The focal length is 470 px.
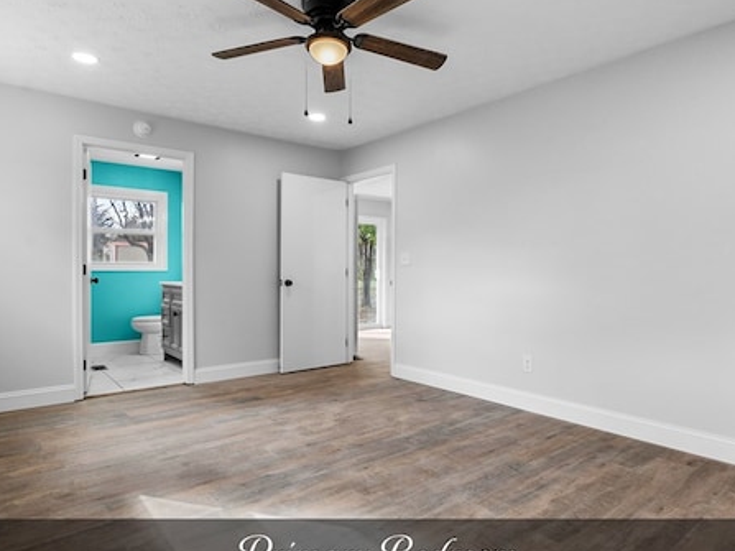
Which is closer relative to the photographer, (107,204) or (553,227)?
(553,227)

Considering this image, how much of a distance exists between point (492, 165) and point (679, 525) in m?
2.85

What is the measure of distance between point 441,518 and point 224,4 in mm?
2788

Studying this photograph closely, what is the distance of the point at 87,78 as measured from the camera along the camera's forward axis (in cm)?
353

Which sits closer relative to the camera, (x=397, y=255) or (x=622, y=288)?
(x=622, y=288)

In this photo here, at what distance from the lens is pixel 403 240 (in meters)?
4.83

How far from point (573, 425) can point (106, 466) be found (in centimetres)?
301

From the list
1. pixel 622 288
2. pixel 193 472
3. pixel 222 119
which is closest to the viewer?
pixel 193 472

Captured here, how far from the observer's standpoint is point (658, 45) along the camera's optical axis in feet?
9.72

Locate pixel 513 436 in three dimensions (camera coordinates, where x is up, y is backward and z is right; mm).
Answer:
(-1073, -3119, 975)

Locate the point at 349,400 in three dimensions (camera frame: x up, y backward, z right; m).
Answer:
(-1.06, -3.99, -0.15)

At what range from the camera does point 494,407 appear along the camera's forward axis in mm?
3798

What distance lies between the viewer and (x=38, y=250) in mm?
3815

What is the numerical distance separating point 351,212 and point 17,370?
3.52 m

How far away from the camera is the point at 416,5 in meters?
2.55

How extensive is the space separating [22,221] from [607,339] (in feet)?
14.7

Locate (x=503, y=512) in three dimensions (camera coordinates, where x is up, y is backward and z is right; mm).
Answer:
(-1077, -2132, 622)

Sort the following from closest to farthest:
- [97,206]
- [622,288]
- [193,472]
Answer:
1. [193,472]
2. [622,288]
3. [97,206]

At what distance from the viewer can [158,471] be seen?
2599mm

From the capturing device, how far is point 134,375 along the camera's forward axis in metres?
5.00

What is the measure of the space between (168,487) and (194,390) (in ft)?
6.59

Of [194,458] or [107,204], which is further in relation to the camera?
[107,204]

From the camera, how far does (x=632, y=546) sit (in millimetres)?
1864
